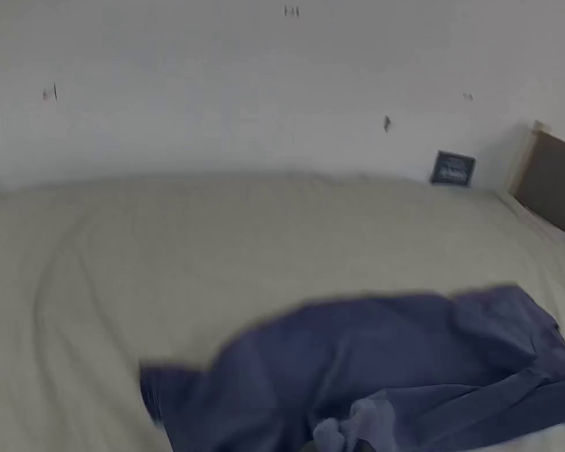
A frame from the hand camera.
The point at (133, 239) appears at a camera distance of 53.8 cm.
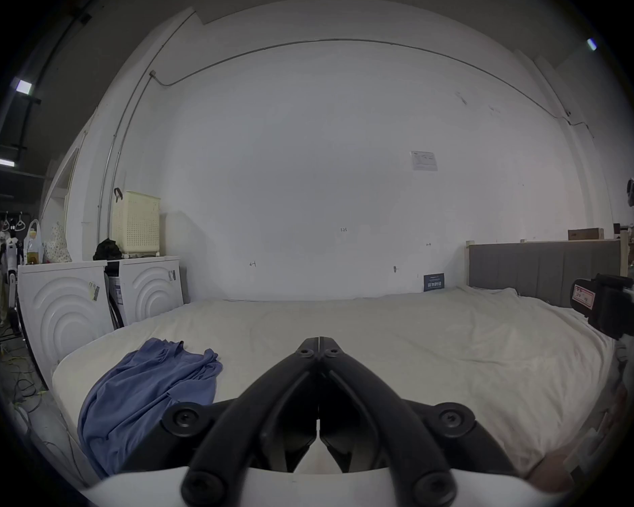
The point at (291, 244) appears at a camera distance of 128.0 cm.
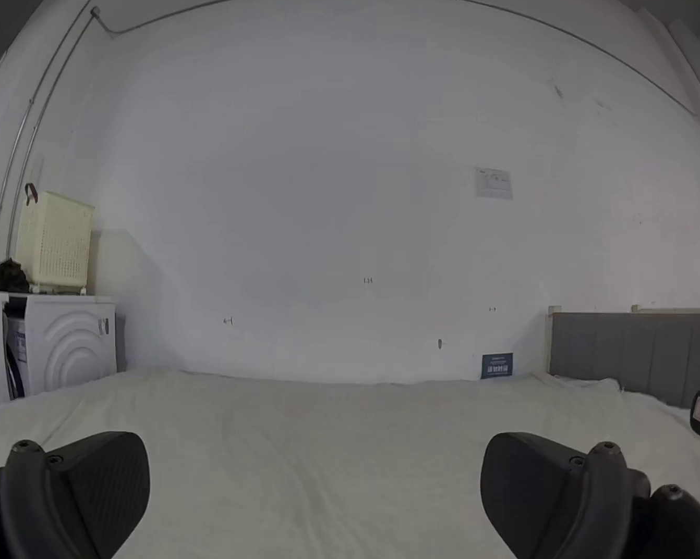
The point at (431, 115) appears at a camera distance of 141.8 cm.
